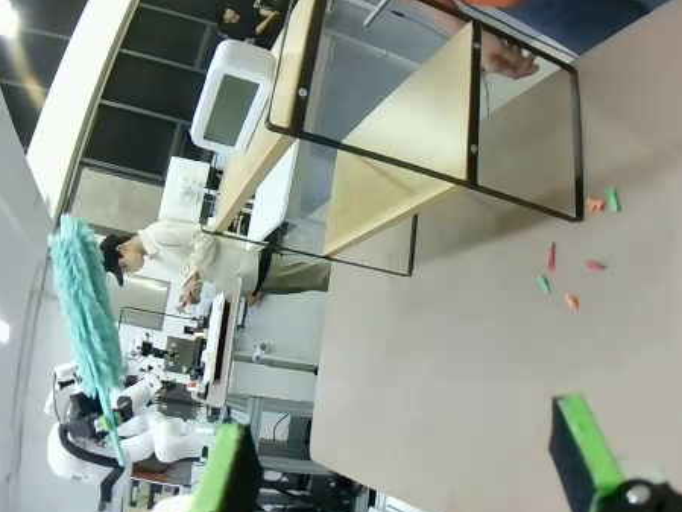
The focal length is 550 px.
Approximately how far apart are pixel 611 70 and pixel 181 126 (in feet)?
18.433

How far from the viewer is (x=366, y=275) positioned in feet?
3.587

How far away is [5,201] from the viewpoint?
140.55 inches

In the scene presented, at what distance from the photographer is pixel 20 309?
465.1cm

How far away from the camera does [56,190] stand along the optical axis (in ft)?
16.521

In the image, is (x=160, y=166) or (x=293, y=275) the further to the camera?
(x=160, y=166)

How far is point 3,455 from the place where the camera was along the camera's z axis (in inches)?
181.96

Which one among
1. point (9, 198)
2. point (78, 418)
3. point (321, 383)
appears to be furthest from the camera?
point (9, 198)

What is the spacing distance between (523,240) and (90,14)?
19.971ft

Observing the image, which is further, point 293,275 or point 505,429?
point 293,275

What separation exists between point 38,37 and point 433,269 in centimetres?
600.9

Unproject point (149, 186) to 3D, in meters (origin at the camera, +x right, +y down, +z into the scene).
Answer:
(-2.125, -0.764, 5.760)

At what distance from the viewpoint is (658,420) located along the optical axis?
415 millimetres

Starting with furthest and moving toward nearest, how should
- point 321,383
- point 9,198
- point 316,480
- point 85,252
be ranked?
1. point 9,198
2. point 316,480
3. point 321,383
4. point 85,252

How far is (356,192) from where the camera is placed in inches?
31.06

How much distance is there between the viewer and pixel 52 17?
202.19 inches

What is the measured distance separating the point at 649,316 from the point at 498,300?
0.801ft

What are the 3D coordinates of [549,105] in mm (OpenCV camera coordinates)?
(270, -198, 658)

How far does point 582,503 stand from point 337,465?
3.318 ft

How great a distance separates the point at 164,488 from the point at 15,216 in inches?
101.50

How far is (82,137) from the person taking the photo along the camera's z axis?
5247mm

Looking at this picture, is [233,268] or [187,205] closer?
[233,268]

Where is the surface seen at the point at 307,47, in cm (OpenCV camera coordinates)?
(-3.3, -18.8, 47.1)
